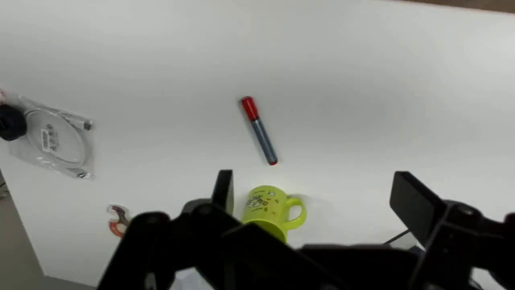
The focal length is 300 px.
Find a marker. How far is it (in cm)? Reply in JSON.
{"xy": [259, 131], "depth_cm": 49.2}
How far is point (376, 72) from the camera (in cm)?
43.4
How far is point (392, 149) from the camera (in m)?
0.490
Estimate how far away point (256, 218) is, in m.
0.474
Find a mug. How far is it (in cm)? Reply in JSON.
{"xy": [265, 207], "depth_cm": 50.0}
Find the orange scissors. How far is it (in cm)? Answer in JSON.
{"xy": [118, 220], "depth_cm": 67.6}
